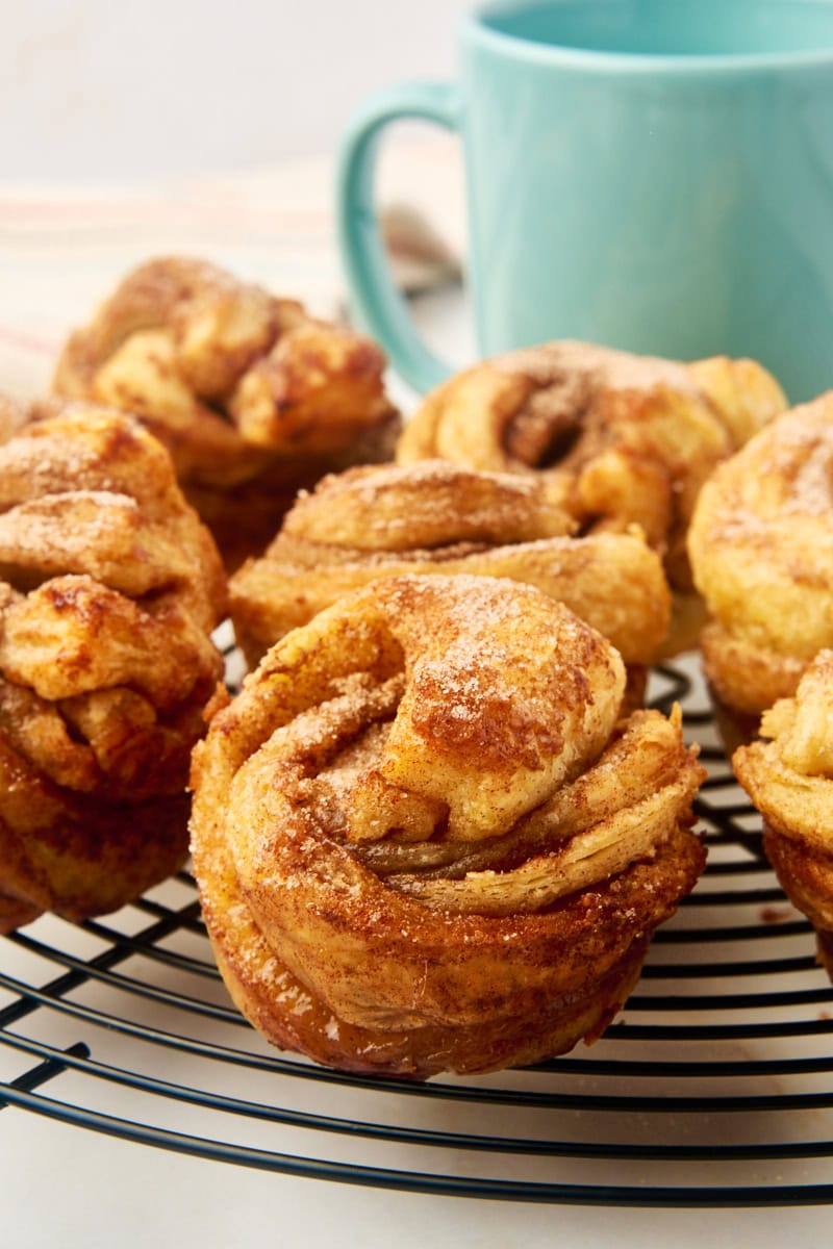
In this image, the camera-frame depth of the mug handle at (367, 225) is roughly 577 mm.
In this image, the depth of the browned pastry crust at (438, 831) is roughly 350 mm.
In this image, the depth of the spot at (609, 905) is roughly 349 mm.
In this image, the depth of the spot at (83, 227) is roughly 733 mm.
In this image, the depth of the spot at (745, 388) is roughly 455 mm.
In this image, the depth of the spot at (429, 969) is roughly 342 mm.
